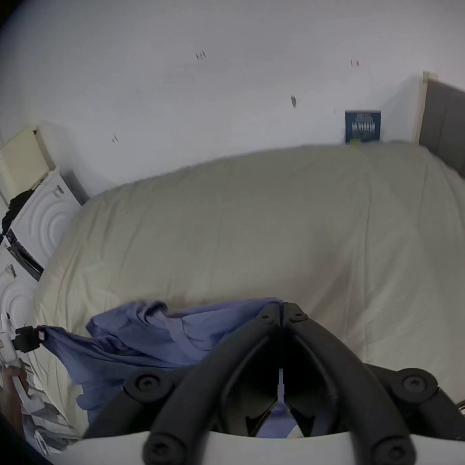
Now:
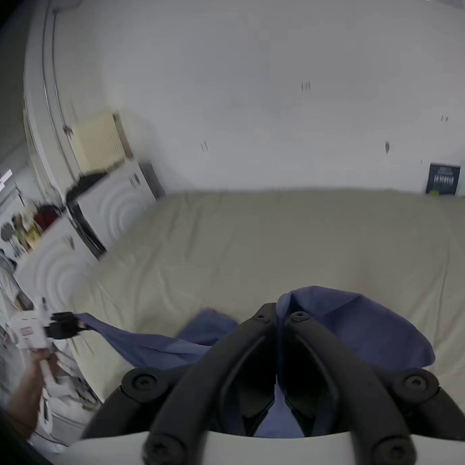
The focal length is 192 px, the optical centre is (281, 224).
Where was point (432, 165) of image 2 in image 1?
[347, 113]
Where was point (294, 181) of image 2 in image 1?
[205, 155]
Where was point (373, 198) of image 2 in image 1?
[284, 155]
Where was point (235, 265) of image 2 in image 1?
[141, 249]
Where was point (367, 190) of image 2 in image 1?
[279, 149]
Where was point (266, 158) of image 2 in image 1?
[173, 136]
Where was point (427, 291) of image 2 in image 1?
[347, 238]
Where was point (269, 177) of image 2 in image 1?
[179, 156]
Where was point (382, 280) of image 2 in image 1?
[289, 234]
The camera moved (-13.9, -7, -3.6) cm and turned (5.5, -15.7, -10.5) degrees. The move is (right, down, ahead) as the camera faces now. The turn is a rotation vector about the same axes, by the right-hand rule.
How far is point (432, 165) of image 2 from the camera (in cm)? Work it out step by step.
Same point in image 1: (347, 113)
Lens distortion: too large to triangulate
Depth by eye ≈ 69.1 cm
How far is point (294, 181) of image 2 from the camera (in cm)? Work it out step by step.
Same point in image 1: (205, 155)
Lens distortion: too large to triangulate
Depth by eye ≈ 100.0 cm
